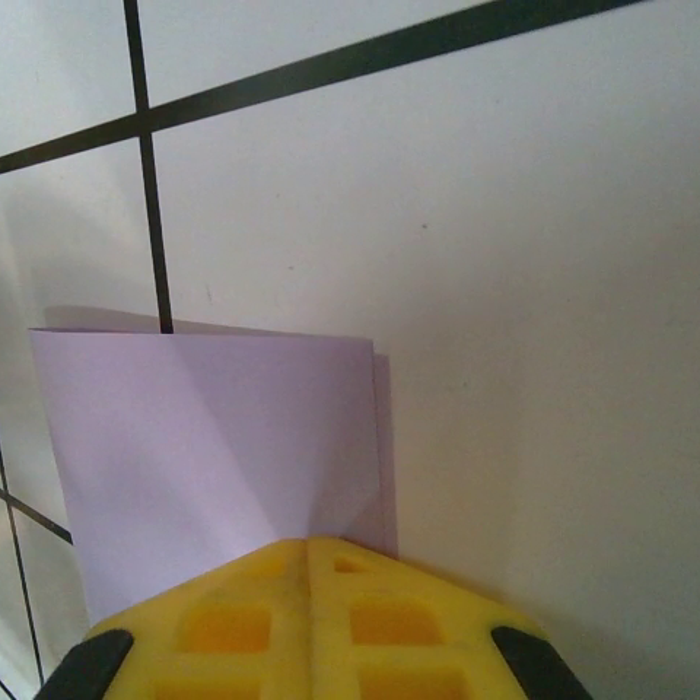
**Operator question: how far should I jog the arm left/right and up/down to center on the paper at [210, 438]? Round it. Tell me briefly.**
The horizontal and vertical correction to target the paper at [210, 438] is 2cm left and 1cm up.

**Looking down the gripper's axis, how far ahead of the tips is the paper at [210, 438]? Round it. Tell me briefly.**
The approach-axis offset between the TCP and the paper at [210, 438] is 2cm.

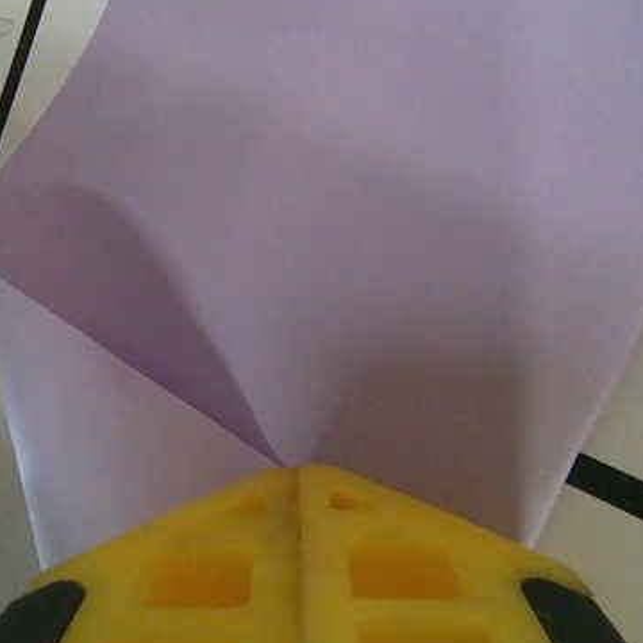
**Operator question: how far should I jog the arm left/right and up/down to center on the paper at [425, 133]? Round it. Tell me briefly.**
The horizontal and vertical correction to target the paper at [425, 133] is 2cm right and 4cm up.

**Looking down the gripper's axis, how far ahead of the tips is the paper at [425, 133]? Round it. Tell me briefly.**
The approach-axis offset between the TCP and the paper at [425, 133] is 2cm.

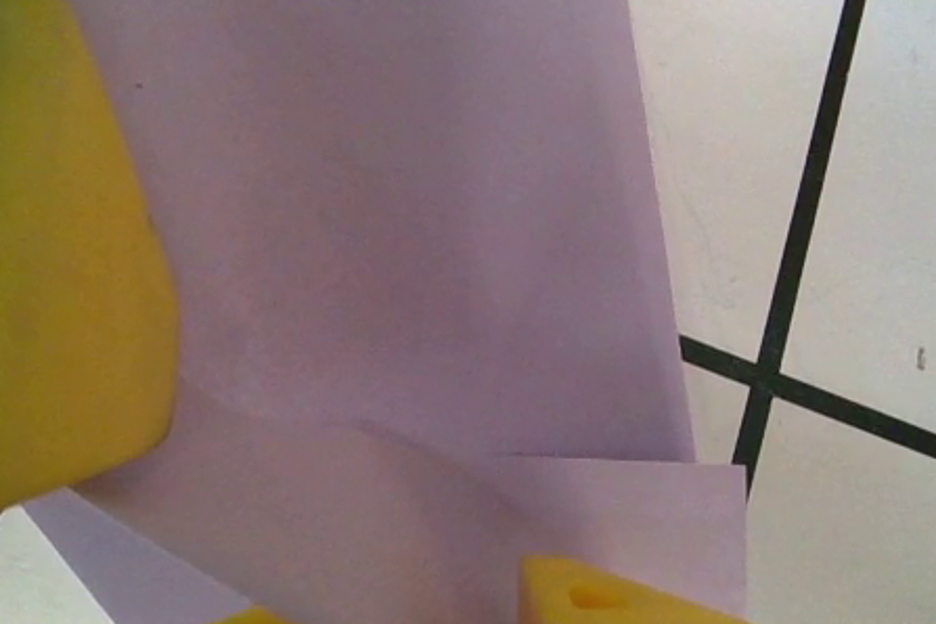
**Operator question: how far should I jog the arm left/right and up/down to center on the paper at [405, 166]? Round it. Tell me briefly.**
The horizontal and vertical correction to target the paper at [405, 166] is 1cm left and 3cm up.

**Looking down the gripper's axis, how far ahead of the tips is the paper at [405, 166]? Round it. Tell me briefly.**
The approach-axis offset between the TCP and the paper at [405, 166] is 6cm.

